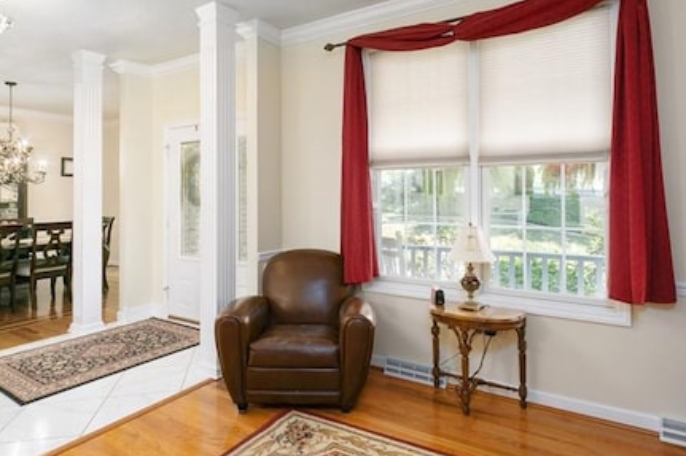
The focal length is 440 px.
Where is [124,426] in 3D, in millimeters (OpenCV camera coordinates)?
(-1287, 1154, 2699)

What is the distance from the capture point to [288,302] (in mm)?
3289

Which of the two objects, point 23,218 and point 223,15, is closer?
point 223,15

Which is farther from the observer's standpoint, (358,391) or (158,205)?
(158,205)

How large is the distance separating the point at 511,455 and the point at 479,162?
172 centimetres

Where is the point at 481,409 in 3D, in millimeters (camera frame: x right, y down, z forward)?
(872, 1126, 2904)

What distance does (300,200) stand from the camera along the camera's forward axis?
3.82m

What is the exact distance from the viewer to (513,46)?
2.80 meters

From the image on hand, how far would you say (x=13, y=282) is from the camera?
4998mm

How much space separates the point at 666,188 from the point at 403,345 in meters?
1.99

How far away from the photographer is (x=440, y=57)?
3068mm

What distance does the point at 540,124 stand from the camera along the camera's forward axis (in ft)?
9.04

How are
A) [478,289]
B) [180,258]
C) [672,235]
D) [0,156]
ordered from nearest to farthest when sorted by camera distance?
[672,235] → [478,289] → [180,258] → [0,156]

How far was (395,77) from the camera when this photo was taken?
327 cm

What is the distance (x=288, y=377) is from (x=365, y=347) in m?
0.51

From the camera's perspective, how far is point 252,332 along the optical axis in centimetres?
290

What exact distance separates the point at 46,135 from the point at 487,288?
7.86 m

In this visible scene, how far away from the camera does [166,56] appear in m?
4.46

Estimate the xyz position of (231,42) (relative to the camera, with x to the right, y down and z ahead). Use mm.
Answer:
(-887, -1488, 3329)

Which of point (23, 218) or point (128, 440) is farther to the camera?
point (23, 218)

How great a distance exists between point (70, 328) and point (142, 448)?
2554 millimetres

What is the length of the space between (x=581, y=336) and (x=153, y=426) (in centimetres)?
262

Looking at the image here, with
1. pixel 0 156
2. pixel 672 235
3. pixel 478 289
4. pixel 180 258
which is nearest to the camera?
pixel 672 235
